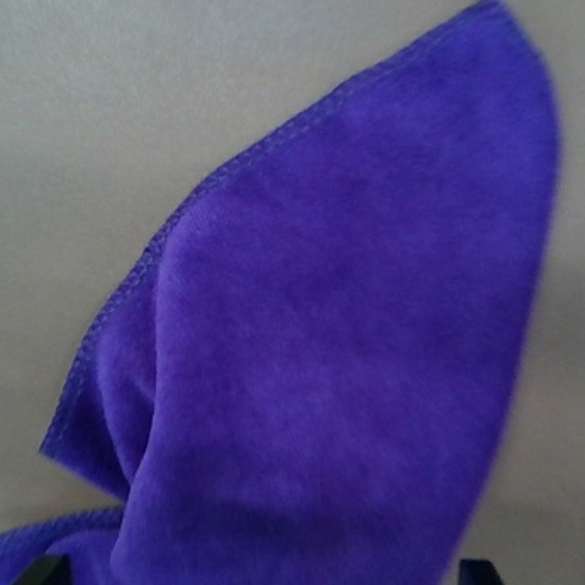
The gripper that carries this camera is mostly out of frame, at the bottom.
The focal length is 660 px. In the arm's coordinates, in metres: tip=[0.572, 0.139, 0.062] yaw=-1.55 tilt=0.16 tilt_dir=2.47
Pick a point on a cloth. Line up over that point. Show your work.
Cloth: pixel (329, 433)
Going straight down, the gripper lands at: (288, 505)
Offset right in the picture ≈ 0.011 m
Offset up in the picture ≈ 0.020 m
Picture right, in the arm's axes = (cos(yaw), sin(yaw)) = (cos(-1.55), sin(-1.55)) = (0.021, -1.000)
Picture up, in the arm's axes = (-sin(yaw), cos(yaw)) = (1.000, 0.021)
Move = offset right * picture right + offset up * picture up = 0.011 * (0.021, -1.000) + 0.020 * (1.000, 0.021) = (0.020, -0.011) m
New position = tip + move = (0.572, 0.139) + (0.020, -0.011) = (0.592, 0.128) m
Length of the move = sqrt(0.020^2 + (-0.011)^2) = 0.023 m
Lined up before moving (within 0.02 m)? 0.023 >= 0.02, so no
